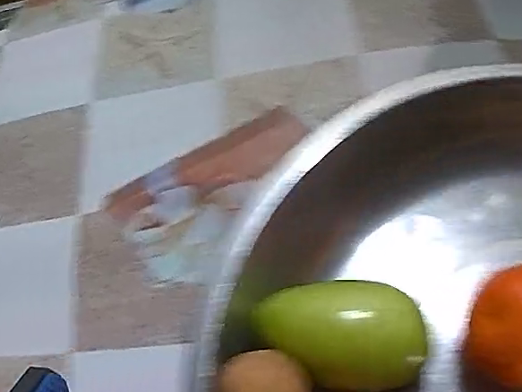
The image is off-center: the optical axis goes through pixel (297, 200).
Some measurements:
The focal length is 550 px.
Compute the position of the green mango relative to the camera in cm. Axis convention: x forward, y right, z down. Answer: (16.0, 1.5, 3.5)
